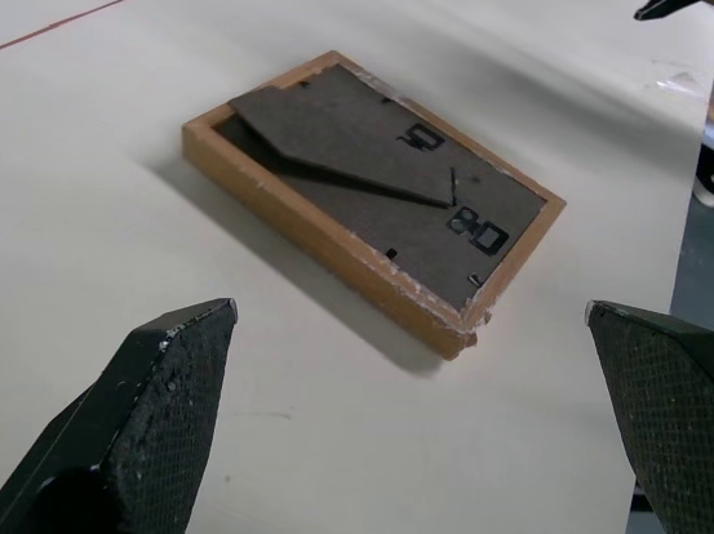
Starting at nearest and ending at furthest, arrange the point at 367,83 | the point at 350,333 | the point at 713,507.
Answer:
1. the point at 713,507
2. the point at 350,333
3. the point at 367,83

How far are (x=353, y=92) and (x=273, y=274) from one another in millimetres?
125

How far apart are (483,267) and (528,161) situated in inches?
4.85

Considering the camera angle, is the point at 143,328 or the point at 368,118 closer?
the point at 143,328

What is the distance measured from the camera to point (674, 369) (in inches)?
2.90

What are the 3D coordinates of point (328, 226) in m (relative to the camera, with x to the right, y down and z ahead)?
(-0.012, -0.017, 0.221)

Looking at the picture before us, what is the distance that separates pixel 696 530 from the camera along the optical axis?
6.7 cm

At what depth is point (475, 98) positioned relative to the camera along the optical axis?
1.159 ft

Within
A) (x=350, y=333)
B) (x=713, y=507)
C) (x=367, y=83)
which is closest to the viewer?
(x=713, y=507)

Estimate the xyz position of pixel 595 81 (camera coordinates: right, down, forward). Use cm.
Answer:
(19.7, -15.3, 41.8)

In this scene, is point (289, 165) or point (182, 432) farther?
point (289, 165)

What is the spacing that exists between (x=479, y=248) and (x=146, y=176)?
0.524ft

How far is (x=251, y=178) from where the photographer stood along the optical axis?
0.224m

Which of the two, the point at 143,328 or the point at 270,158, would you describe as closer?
the point at 143,328

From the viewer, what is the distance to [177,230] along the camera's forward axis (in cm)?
22.4

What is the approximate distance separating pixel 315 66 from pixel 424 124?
0.232 ft

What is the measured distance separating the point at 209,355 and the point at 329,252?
137 millimetres

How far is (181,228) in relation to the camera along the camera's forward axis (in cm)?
22.5

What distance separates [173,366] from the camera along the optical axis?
72 mm

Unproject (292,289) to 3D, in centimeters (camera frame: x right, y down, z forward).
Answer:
(-2.8, 1.0, 21.9)

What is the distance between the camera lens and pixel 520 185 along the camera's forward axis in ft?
0.904

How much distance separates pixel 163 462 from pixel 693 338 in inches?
3.06

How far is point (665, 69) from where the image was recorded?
0.470 m
